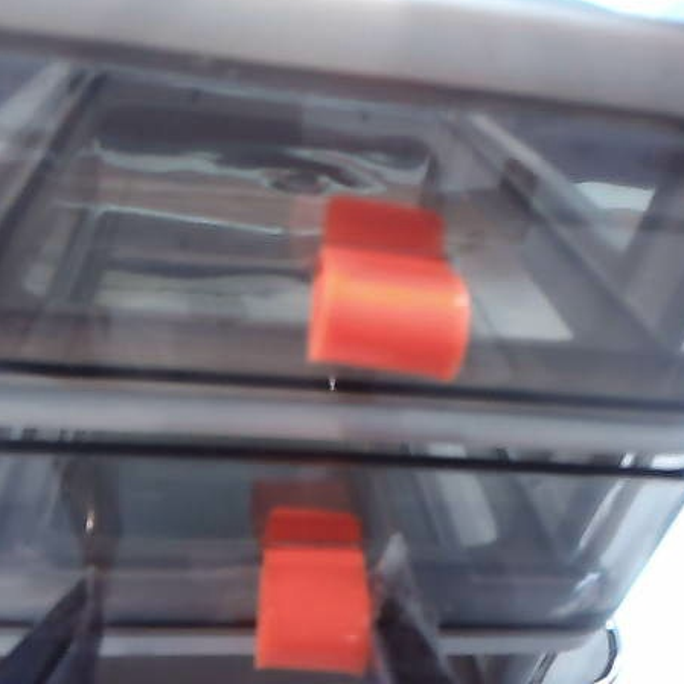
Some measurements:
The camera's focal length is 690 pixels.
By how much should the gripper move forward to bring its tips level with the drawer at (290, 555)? That'd be 15 mm.
